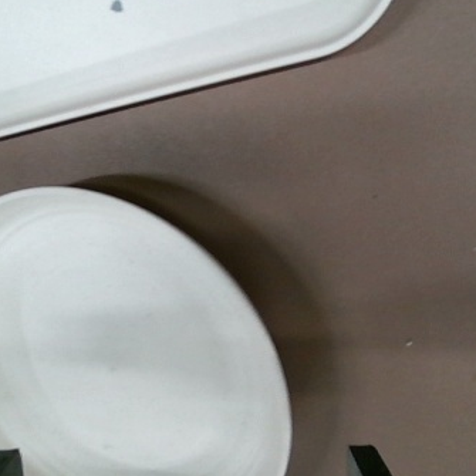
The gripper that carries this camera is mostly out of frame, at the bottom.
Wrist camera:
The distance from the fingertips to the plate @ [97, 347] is 13.0 centimetres.
